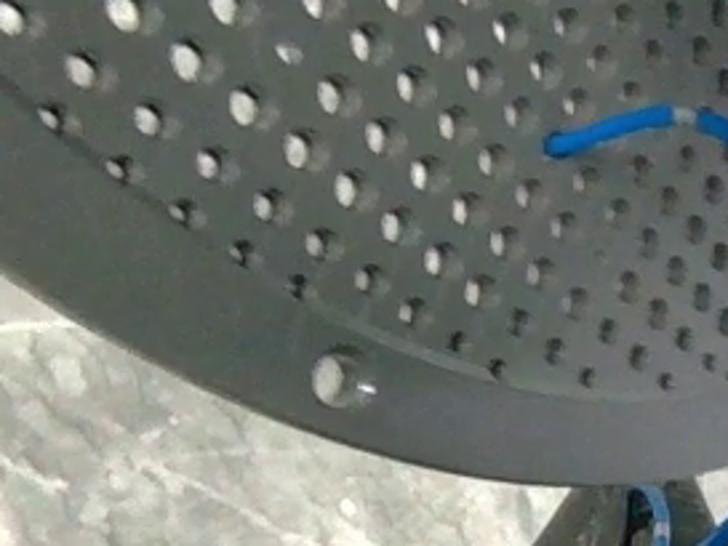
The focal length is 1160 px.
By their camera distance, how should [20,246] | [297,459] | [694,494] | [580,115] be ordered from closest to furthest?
[20,246], [580,115], [694,494], [297,459]

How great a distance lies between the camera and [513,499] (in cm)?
31.9

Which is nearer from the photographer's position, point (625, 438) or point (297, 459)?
point (625, 438)

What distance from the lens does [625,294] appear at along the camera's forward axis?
0.328 ft

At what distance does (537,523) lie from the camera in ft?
1.049

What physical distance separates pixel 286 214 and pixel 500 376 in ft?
0.071

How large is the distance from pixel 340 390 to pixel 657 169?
3.7 centimetres

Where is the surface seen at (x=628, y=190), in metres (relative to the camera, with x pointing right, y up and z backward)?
(0.023, 0.007, -0.099)

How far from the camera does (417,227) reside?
8.6 centimetres

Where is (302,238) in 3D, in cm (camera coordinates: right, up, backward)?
(-0.4, 0.2, -8.1)

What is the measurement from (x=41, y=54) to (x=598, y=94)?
1.74 inches

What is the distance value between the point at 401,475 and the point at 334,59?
24.2 cm

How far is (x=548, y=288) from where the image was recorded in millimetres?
94

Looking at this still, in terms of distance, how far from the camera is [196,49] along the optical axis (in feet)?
0.255

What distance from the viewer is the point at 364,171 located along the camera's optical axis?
0.275 feet

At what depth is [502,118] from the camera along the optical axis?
91 mm

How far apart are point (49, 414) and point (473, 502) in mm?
106

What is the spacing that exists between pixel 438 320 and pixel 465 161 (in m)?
0.012

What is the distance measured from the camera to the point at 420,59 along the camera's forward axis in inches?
3.41

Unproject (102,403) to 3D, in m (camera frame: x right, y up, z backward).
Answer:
(-0.060, -0.032, -0.303)

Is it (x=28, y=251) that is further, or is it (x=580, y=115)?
(x=580, y=115)

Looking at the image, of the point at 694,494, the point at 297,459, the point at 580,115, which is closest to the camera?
the point at 580,115
